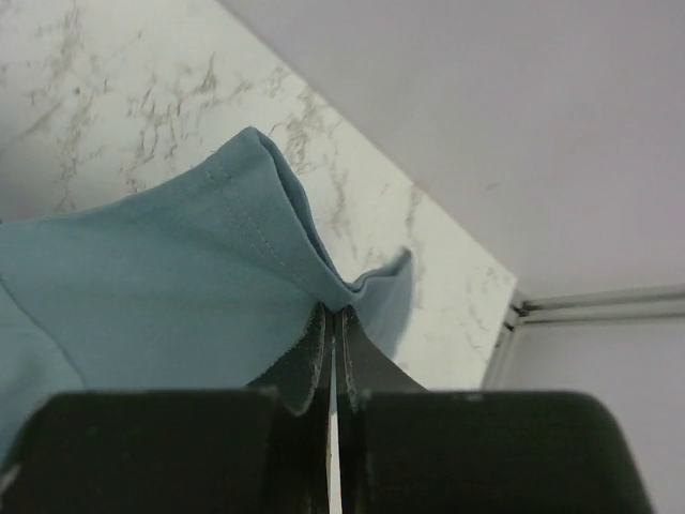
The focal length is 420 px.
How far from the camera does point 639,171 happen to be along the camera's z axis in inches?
14.36

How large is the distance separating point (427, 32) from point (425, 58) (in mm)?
24

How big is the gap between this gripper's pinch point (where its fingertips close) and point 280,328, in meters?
0.029

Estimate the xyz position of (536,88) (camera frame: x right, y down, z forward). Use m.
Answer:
(0.165, -0.143, 0.350)

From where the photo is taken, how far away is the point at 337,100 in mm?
466

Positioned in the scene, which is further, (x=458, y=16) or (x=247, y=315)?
(x=458, y=16)

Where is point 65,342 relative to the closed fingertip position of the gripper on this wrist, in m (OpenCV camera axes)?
(-0.153, 0.027, 0.085)

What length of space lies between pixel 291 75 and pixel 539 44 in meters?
0.250

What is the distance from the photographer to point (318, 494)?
69 mm

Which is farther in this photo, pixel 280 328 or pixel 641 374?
pixel 641 374

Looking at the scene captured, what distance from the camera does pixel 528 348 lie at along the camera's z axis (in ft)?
1.898

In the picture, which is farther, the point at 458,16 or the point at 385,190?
the point at 385,190

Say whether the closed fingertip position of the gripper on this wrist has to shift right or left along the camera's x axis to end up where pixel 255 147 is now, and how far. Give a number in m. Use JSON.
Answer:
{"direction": "left", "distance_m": 0.031}

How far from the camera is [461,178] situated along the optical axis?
47.2 cm

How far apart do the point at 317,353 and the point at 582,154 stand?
1.243 feet

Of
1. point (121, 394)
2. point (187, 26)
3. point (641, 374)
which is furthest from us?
point (641, 374)

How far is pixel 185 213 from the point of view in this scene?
6.76 inches

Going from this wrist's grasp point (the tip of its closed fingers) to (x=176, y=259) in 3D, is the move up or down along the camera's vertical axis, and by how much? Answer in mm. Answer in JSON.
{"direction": "up", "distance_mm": 20}

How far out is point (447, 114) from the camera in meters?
0.413

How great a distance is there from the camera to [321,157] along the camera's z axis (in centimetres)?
45.4

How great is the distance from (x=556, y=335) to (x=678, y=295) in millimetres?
151

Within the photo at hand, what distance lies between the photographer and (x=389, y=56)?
0.391 metres

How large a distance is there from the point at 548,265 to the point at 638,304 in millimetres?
103

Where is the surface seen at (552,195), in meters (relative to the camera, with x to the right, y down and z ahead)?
(0.220, -0.065, 0.432)

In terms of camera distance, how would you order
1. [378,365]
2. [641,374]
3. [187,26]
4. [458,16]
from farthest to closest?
1. [641,374]
2. [187,26]
3. [458,16]
4. [378,365]

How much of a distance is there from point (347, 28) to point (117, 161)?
23.9cm

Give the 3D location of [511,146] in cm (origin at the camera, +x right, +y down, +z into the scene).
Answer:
(16.7, -11.0, 40.8)
